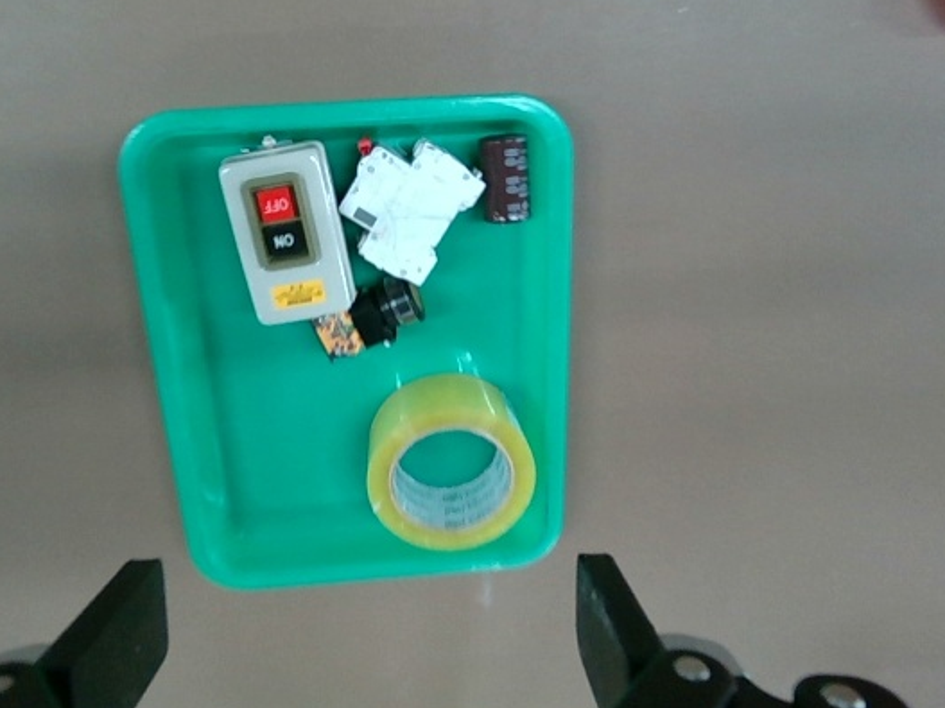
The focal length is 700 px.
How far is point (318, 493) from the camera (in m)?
0.508
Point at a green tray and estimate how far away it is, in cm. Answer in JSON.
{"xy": [266, 420], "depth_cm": 48.4}
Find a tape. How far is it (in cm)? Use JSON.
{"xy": [474, 513], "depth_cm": 47.9}
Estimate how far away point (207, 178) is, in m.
0.424
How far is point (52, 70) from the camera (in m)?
0.400
